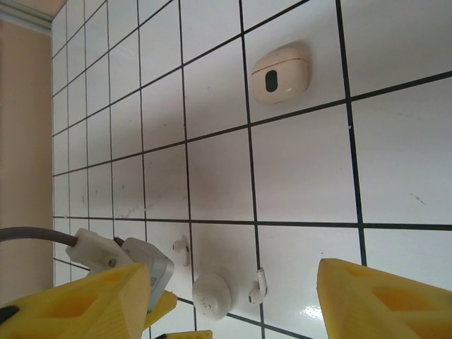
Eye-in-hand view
[request] Given the gripper's current pointing direction, how far ahead of the fingertips is the disc located at [212, 295]? Roughly is fine.
[reply] 5 inches
[request] Say whether the arm needs to shift left or right to align with the charging case located at [281, 72].
[reply] Right
[request] How much reach is still needed along the approach axis to get level with the charging case located at [281, 72]? Roughly is fine.
[reply] 7 inches
[request] right shift needed to reach the disc located at [212, 295]? (yes/no)
[reply] No
